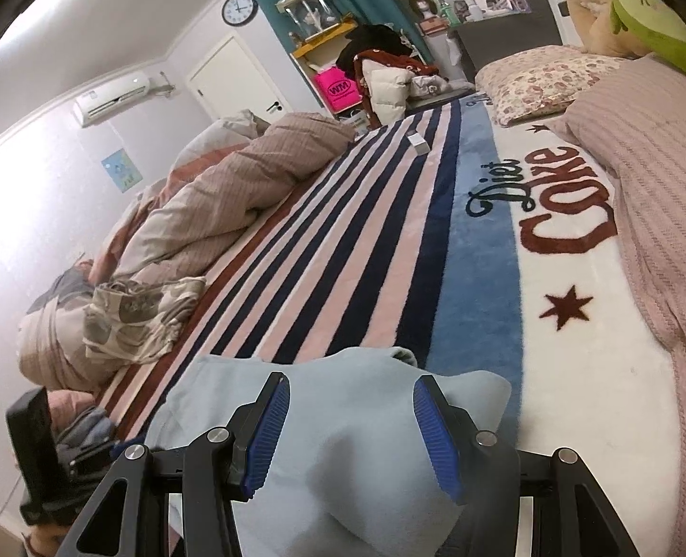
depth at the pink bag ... 84.6 in
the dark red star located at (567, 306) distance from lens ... 6.0 in
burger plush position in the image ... Not in view
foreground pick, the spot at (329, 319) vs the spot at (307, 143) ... The spot at (329, 319)
